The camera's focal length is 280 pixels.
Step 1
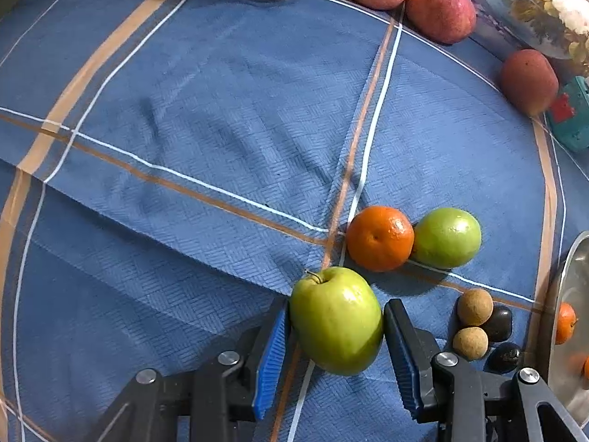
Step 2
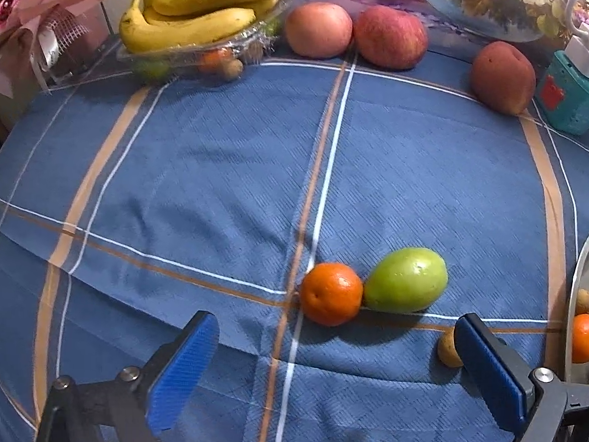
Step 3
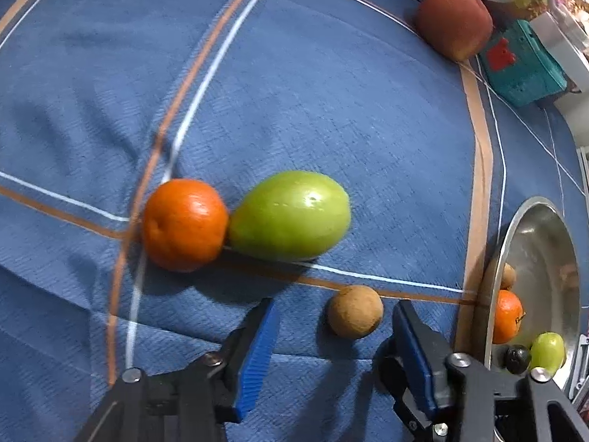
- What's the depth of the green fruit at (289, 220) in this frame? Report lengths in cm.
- 10.0 cm
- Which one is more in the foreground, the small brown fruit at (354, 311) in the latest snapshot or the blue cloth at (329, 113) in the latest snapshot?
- the small brown fruit
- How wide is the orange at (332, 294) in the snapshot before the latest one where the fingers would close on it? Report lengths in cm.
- 3.6 cm
